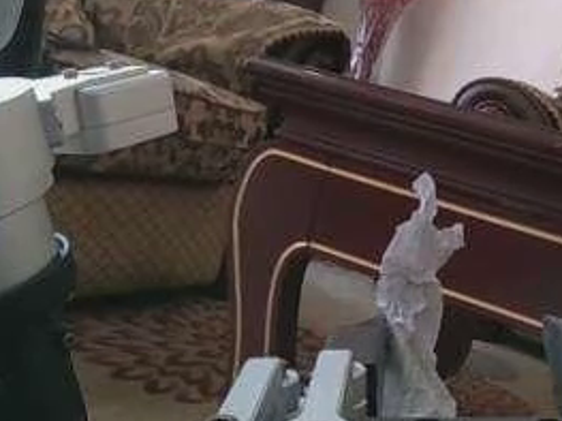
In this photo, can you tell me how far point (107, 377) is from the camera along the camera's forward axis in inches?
51.49

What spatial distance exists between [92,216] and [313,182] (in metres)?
0.595

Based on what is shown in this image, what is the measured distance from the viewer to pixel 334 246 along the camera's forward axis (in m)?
0.977

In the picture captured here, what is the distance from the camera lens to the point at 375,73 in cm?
316.3

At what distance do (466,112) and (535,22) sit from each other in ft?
7.531

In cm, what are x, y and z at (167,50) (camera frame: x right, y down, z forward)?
(-23.5, -34.5, 183.7)

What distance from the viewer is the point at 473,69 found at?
307.9 centimetres

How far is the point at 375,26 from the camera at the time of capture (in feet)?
10.167

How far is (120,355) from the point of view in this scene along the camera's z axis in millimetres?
1413

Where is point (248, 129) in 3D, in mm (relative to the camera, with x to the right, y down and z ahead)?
(-56, -156, 1625)

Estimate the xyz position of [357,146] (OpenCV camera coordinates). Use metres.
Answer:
(0.089, -0.074, 0.956)

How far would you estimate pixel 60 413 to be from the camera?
0.294 m

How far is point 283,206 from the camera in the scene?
1.012m

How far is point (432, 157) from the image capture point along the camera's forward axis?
0.904 metres

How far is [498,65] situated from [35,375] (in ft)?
9.637
